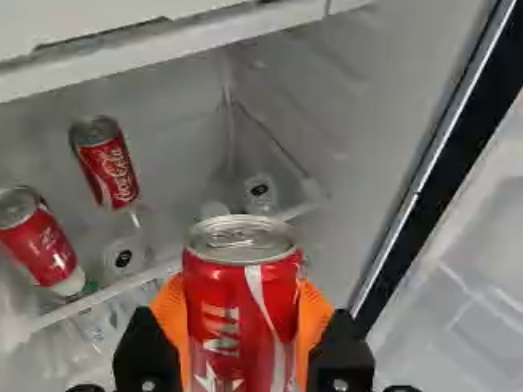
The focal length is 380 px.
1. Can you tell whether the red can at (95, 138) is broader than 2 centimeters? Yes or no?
Yes
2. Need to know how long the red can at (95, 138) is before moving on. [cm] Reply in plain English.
It's about 11.0 centimeters long.
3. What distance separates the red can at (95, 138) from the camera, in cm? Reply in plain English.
Estimated at 41.3 centimeters.
